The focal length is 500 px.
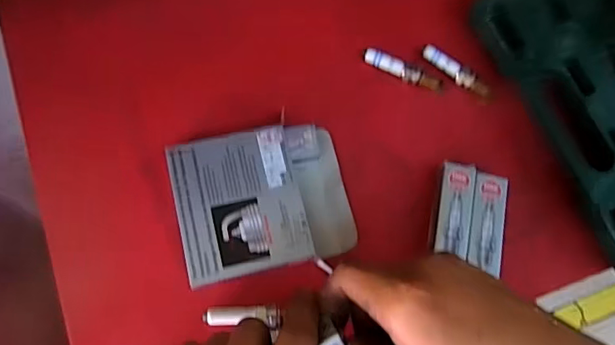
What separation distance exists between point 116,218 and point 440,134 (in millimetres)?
265

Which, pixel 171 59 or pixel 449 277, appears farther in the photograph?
pixel 171 59

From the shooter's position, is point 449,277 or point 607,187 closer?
point 449,277

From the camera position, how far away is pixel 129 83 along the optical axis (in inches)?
15.81

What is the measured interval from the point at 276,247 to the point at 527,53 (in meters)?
0.263

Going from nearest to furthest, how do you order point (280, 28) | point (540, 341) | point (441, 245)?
point (540, 341)
point (441, 245)
point (280, 28)

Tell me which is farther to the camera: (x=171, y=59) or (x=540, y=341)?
(x=171, y=59)

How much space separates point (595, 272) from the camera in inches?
14.93

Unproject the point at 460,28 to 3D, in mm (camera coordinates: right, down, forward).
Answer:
(137, -129, 443)

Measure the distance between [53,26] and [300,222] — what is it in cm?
25.3

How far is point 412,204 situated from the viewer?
0.394 metres

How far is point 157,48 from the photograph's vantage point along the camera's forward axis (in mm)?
414

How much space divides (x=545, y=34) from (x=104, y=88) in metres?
0.367

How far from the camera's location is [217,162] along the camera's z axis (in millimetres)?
362

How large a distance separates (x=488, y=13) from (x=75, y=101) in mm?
348

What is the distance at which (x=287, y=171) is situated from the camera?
0.365 meters

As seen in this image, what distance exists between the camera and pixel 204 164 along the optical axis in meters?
0.361

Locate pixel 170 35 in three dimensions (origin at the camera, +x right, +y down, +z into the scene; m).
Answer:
(-0.116, -0.116, 0.420)

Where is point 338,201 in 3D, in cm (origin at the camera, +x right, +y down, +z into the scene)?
(2.4, 2.3, 38.0)

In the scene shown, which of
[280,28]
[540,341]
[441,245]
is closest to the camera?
[540,341]

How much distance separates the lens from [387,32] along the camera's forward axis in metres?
0.451

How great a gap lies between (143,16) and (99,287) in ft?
0.736

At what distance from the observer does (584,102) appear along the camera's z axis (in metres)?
0.398
